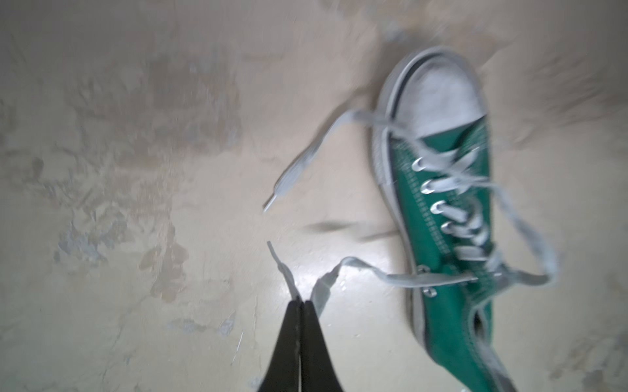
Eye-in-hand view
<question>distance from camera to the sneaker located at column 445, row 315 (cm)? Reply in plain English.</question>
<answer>About 17.5 centimeters from the camera.</answer>
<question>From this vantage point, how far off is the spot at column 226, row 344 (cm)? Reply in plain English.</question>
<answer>Maybe 22.4 centimeters.</answer>
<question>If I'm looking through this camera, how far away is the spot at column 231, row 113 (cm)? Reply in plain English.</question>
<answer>The depth is 19.0 centimeters.</answer>
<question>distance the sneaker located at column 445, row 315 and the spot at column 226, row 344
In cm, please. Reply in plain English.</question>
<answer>Just about 20.5 centimeters.</answer>
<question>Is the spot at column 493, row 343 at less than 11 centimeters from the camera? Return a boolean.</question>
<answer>false</answer>
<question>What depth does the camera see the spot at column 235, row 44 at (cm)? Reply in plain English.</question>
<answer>The depth is 18.1 centimeters.</answer>
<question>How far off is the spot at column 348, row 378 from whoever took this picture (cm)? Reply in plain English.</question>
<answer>Approximately 23.5 centimeters.</answer>
